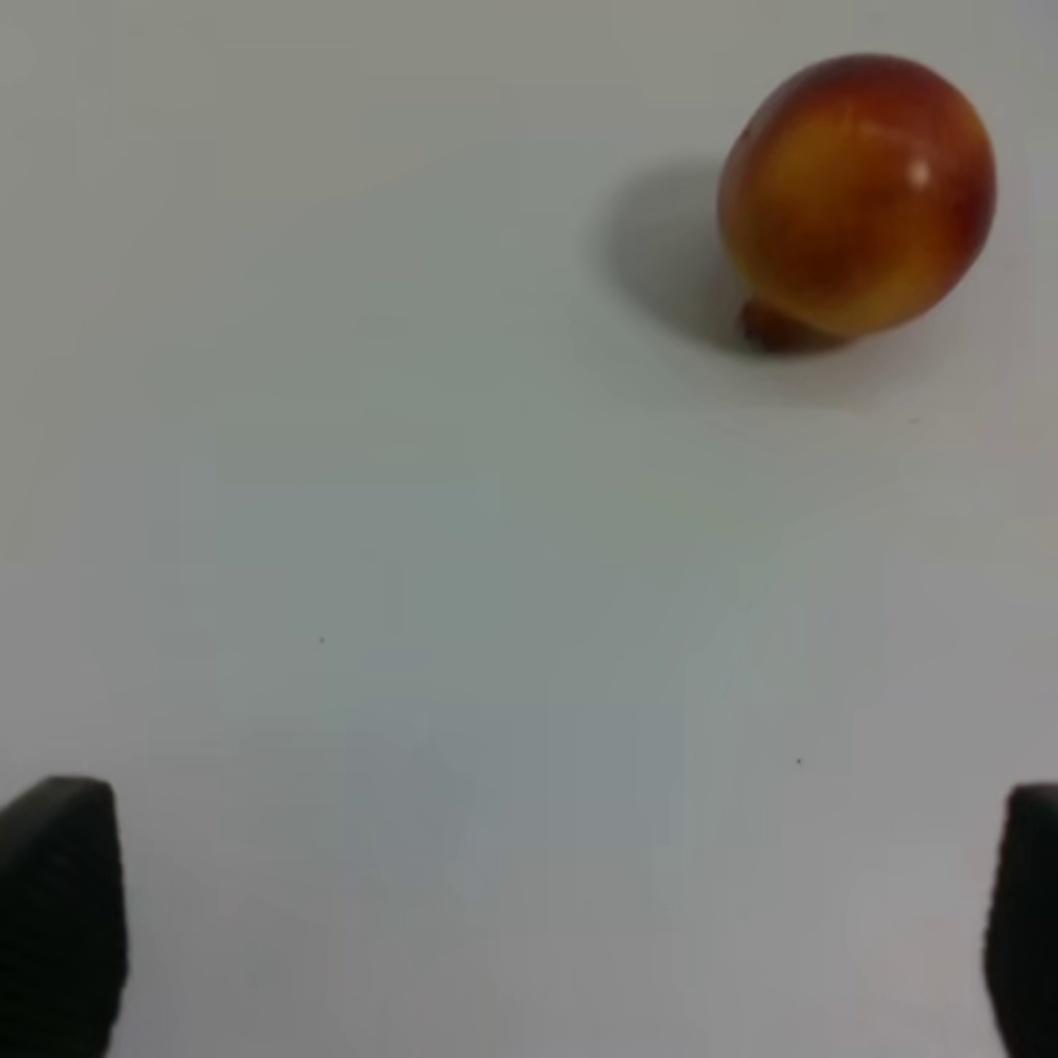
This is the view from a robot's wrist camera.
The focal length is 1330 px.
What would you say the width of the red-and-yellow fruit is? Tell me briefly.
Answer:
roughly 3.0 in
